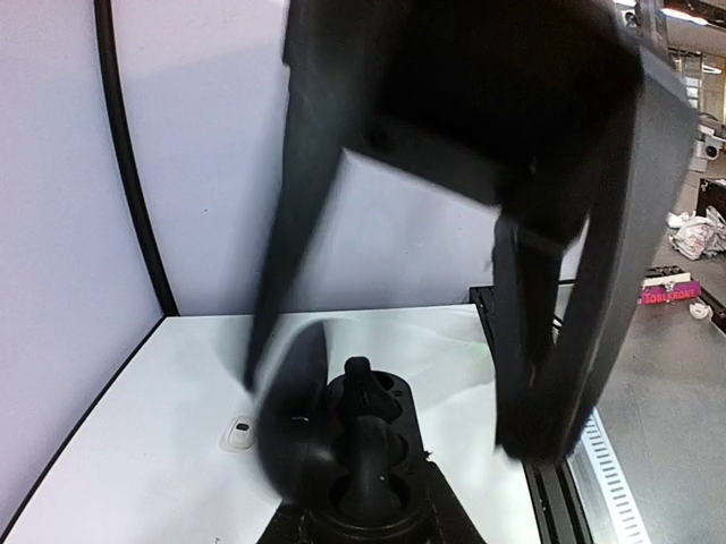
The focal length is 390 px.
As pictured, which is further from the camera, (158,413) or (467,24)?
(158,413)

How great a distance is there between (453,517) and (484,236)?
29.57 inches

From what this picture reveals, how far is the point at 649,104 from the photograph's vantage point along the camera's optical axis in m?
0.050

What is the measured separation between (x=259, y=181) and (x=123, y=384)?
489 mm

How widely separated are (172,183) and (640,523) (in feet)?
3.251

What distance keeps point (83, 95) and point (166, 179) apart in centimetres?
26.9

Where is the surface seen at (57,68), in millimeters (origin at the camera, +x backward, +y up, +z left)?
(-513, 388, 561)

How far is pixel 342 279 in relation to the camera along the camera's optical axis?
83.8cm

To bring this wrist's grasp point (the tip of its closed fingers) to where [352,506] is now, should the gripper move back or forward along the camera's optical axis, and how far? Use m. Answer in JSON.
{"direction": "back", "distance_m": 0.025}

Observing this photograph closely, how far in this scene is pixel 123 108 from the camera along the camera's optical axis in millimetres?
699

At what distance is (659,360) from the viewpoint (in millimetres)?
507

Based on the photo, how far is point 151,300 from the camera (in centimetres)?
86.2

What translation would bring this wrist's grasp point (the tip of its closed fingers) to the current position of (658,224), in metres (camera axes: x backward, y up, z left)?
(0.039, 0.063, -0.051)

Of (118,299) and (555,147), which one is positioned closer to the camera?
(555,147)

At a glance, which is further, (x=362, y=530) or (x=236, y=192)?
(x=236, y=192)

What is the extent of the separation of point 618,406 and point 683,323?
0.304 metres

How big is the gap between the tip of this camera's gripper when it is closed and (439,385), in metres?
0.513

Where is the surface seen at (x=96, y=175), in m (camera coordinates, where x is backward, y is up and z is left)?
(-0.667, 0.204, 0.532)

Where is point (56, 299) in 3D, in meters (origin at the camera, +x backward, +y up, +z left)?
(-0.555, -0.047, 0.534)

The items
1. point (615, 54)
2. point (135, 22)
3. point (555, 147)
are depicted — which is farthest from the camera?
point (135, 22)

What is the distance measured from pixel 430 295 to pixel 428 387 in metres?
0.295

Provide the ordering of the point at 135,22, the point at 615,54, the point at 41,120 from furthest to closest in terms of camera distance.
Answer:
the point at 135,22 > the point at 41,120 > the point at 615,54

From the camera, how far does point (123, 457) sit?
0.478m

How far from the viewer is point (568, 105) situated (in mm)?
67

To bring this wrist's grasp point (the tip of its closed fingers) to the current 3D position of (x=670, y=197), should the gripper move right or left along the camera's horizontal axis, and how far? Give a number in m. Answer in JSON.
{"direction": "right", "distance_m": 0.054}

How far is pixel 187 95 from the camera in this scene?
686 millimetres

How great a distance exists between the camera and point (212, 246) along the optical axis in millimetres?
834
